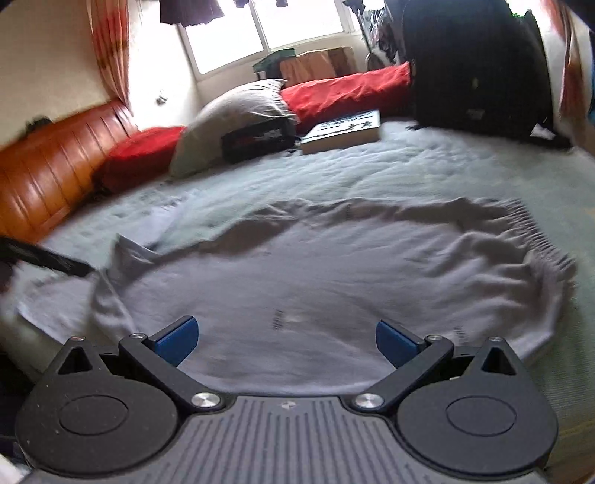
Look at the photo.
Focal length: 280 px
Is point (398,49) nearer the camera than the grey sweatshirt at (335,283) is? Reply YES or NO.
NO.

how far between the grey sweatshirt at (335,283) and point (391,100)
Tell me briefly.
I get 74.2 cm.

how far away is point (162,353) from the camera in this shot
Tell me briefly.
About 9.2 cm.

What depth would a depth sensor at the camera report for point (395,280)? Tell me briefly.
Somewhere near 19.2 cm.

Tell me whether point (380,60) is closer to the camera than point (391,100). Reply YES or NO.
NO.

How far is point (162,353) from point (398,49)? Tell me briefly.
About 192.9 cm apart.

